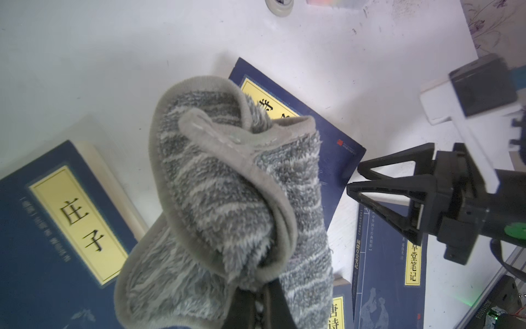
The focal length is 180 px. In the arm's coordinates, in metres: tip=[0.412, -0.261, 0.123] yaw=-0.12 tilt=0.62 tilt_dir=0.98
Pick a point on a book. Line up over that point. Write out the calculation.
Book: pixel (342, 152)
Where the gripper would land: (230, 219)
Offset right in the picture ≈ 0.141 m
Offset up in the picture ≈ 0.072 m
Picture right, in the arm's axes = (cos(yaw), sin(yaw)) = (cos(-0.12), sin(-0.12)) = (0.993, -0.120)
Picture up, in the arm's axes = (-sin(yaw), cos(yaw)) = (0.120, 0.993)
Move = offset right * picture right + offset up * picture up = 0.141 * (0.993, -0.120) + 0.072 * (0.120, 0.993) = (0.149, 0.055) m
Goal = tip + move = (0.412, -0.261) + (0.149, 0.055) = (0.561, -0.206) m
Distance to move = sqrt(0.149^2 + 0.055^2) = 0.159 m
Lined up before the move (within 0.02 m)? 0.159 >= 0.02, so no
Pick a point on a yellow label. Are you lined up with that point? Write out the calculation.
Yellow label: pixel (59, 192)
Where the gripper would land: (230, 219)
Offset right in the picture ≈ -0.135 m
Offset up in the picture ≈ 0.034 m
Picture right, in the arm's axes = (cos(yaw), sin(yaw)) = (cos(-0.12), sin(-0.12)) = (0.993, -0.120)
Picture up, in the arm's axes = (-sin(yaw), cos(yaw)) = (0.120, 0.993)
Move = offset right * picture right + offset up * picture up = -0.135 * (0.993, -0.120) + 0.034 * (0.120, 0.993) = (-0.130, 0.050) m
Goal = tip + move = (0.412, -0.261) + (-0.130, 0.050) = (0.282, -0.211) m
Distance to move = sqrt((-0.130)^2 + 0.050^2) = 0.139 m
Lined up (within 0.02 m)? 0.139 >= 0.02, so no
